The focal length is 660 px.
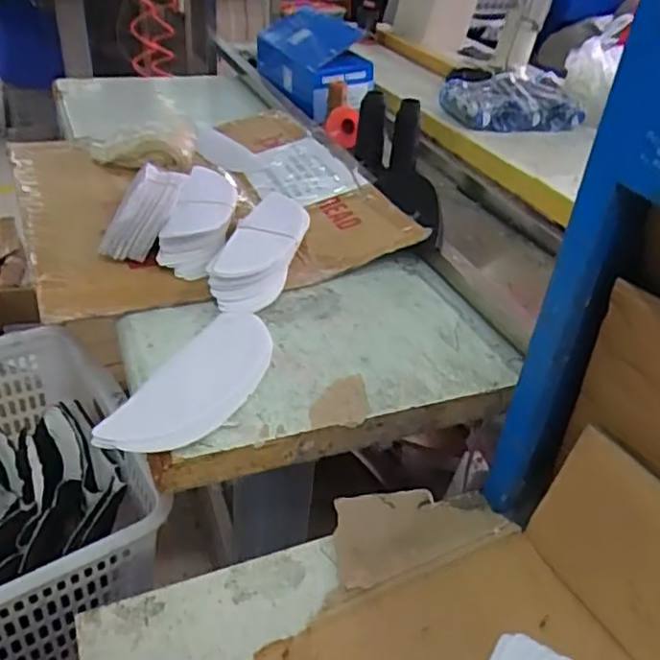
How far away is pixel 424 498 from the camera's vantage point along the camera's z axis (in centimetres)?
58.2

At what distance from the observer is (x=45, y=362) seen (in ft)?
3.134

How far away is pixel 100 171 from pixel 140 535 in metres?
0.619

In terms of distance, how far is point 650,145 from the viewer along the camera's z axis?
1.290 ft

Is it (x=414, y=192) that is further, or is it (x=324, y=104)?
(x=324, y=104)

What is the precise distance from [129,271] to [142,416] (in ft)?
0.865

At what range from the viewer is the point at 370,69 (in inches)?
52.16

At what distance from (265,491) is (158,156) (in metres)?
0.550

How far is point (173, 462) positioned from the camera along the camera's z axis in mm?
564

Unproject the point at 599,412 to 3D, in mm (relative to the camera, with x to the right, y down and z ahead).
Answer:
(221, 67, 539)

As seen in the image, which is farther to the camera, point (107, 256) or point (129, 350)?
point (107, 256)

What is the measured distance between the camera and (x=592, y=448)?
521mm

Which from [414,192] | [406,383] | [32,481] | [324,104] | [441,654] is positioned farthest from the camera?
[324,104]

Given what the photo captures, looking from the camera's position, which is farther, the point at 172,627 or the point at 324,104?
the point at 324,104

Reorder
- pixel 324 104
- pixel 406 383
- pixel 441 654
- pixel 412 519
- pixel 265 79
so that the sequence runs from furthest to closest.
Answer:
pixel 265 79, pixel 324 104, pixel 406 383, pixel 412 519, pixel 441 654

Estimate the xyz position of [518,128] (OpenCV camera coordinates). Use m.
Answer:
(0.330, -0.354, 1.152)

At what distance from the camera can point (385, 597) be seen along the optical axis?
1.728 feet

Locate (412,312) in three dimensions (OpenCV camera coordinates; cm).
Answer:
(9.8, -2.1, 78.3)

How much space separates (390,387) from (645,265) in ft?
0.914

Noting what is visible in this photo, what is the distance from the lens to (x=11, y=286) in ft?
4.867

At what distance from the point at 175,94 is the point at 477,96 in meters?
0.731

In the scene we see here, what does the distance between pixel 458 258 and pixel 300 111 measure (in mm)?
654

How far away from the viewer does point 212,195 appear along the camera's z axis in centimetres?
89.4
